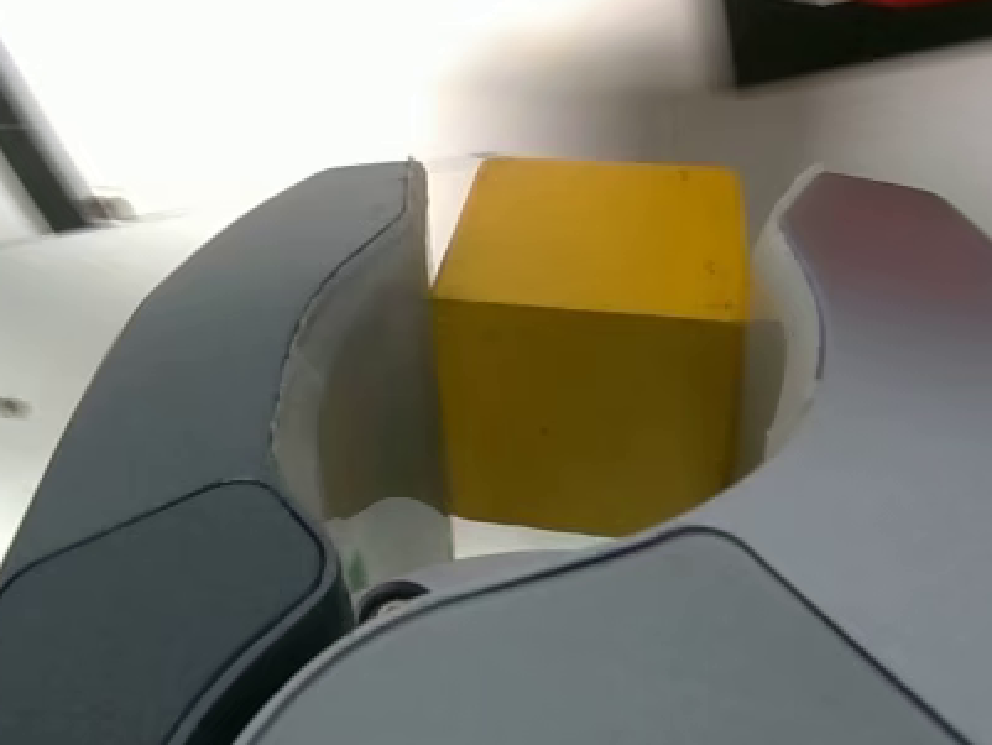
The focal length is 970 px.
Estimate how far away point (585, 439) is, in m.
0.120
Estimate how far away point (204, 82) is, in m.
0.237
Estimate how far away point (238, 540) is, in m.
0.071
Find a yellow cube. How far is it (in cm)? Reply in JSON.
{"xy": [577, 426], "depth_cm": 12.0}
